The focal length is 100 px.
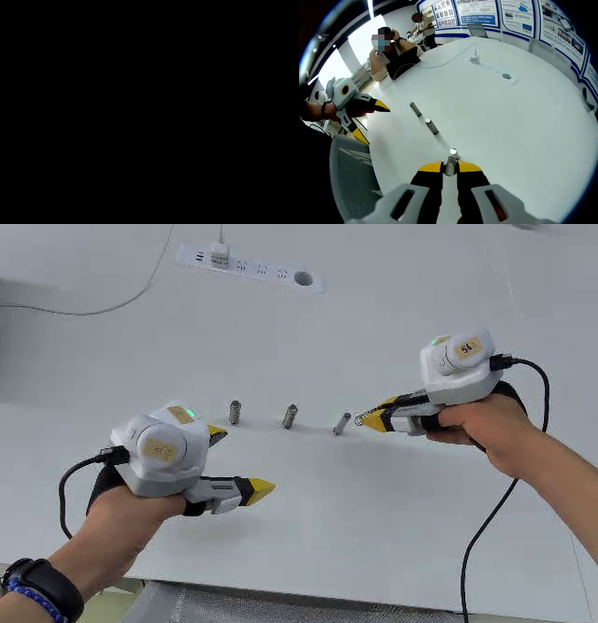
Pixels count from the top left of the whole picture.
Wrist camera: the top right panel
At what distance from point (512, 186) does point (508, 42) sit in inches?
88.21

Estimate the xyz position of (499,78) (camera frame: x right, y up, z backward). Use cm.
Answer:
(18.7, 14.1, -32.7)

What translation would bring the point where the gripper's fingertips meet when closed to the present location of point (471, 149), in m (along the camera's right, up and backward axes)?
(0.043, -0.014, -0.085)

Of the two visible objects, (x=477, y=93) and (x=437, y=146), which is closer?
(x=437, y=146)

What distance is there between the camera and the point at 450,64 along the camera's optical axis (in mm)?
453

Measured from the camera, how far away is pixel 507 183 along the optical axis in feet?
0.480

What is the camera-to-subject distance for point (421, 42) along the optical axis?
1.702 m

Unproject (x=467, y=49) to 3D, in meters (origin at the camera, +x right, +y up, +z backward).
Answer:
(0.117, 0.459, -0.559)

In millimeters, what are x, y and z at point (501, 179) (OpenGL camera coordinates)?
(107, -135, -156)

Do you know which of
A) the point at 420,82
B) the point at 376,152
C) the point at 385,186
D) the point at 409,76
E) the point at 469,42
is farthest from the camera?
the point at 469,42

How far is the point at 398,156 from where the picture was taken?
22.7 cm

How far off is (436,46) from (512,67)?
2.481m

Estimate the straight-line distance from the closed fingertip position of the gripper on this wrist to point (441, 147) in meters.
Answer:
0.104

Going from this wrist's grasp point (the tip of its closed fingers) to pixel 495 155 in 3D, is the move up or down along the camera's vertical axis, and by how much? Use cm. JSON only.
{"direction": "down", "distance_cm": 2.6}

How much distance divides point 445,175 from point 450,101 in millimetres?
210

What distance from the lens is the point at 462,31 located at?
196.1 centimetres

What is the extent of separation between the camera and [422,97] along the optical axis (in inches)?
13.46

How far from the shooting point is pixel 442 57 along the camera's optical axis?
52.7cm

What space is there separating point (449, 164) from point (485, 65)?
448mm

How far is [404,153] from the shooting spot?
9.06 inches

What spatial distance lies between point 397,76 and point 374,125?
1.117 ft

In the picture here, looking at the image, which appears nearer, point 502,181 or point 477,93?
point 502,181

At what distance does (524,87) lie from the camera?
0.928 feet

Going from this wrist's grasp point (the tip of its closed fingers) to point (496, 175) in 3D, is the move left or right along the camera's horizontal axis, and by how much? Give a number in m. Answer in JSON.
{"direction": "right", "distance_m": 0.093}

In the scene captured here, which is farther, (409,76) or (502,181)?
(409,76)

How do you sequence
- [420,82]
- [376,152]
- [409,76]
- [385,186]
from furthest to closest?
[409,76]
[420,82]
[376,152]
[385,186]

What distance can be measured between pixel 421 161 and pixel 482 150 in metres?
0.147
